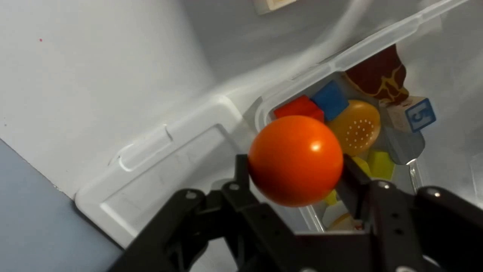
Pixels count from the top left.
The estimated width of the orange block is 0.05 m.
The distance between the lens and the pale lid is 0.31 m.
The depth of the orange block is 0.14 m.
